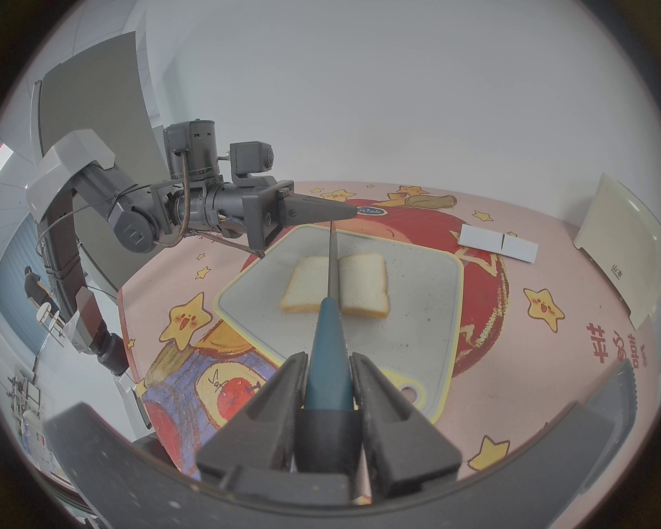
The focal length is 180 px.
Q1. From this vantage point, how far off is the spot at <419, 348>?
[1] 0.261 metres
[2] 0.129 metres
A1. [2] 0.129 metres

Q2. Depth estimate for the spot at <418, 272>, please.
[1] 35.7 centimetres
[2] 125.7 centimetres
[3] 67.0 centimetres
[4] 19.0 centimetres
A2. [4] 19.0 centimetres

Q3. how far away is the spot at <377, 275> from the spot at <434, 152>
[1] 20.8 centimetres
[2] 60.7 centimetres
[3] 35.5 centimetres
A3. [3] 35.5 centimetres

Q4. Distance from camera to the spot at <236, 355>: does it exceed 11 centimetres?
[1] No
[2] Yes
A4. [2] Yes

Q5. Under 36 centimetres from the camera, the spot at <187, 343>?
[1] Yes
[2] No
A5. [1] Yes

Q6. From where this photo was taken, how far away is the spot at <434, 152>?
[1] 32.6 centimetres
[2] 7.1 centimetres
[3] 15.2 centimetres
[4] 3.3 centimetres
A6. [1] 32.6 centimetres

